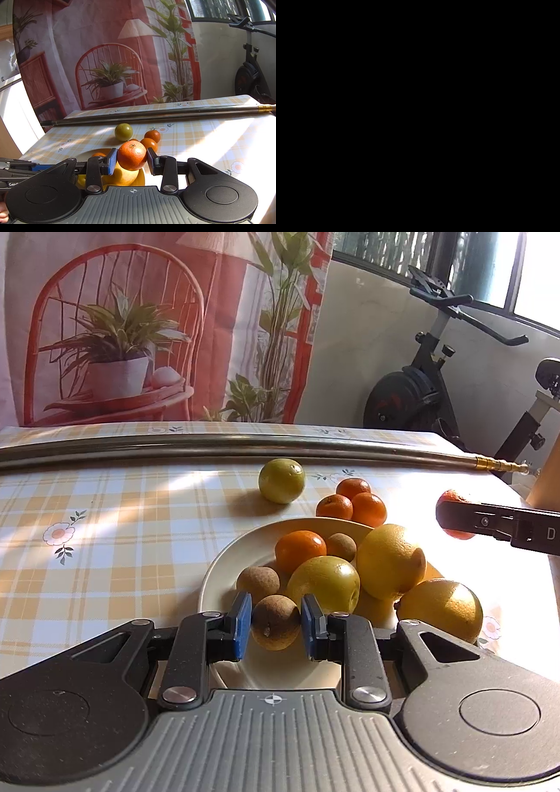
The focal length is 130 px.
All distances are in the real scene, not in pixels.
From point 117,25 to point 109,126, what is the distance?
1.936 feet

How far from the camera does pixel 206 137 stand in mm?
265

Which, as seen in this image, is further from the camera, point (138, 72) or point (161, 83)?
point (161, 83)

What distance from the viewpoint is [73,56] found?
1.969ft

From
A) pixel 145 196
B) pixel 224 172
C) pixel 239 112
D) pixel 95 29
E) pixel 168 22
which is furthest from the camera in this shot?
pixel 168 22

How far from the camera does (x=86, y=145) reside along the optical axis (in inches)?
13.91

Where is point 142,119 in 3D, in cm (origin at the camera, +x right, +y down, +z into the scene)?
(3.2, -0.2, 39.6)

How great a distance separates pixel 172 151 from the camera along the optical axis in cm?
26.0

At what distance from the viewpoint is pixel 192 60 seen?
82.3 centimetres

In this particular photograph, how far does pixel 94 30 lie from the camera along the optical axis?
0.57m

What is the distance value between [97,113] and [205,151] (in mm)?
465

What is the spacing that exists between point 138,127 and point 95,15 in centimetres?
67.8

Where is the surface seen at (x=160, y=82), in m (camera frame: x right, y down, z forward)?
(0.187, -0.256, 0.832)

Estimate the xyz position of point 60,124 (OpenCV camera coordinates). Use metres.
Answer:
(-0.325, 0.019, 0.525)

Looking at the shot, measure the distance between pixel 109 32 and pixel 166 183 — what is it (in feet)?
2.53

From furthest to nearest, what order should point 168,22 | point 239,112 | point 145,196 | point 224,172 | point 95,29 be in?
point 168,22 → point 95,29 → point 239,112 → point 224,172 → point 145,196

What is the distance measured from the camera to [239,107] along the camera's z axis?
28.5cm

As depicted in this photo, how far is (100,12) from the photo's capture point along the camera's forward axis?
527 millimetres

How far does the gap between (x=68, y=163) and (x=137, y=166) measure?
0.07 metres

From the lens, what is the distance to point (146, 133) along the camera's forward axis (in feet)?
0.96

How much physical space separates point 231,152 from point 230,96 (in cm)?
134.2

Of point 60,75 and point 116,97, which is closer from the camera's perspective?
point 60,75

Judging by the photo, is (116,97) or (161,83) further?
(161,83)
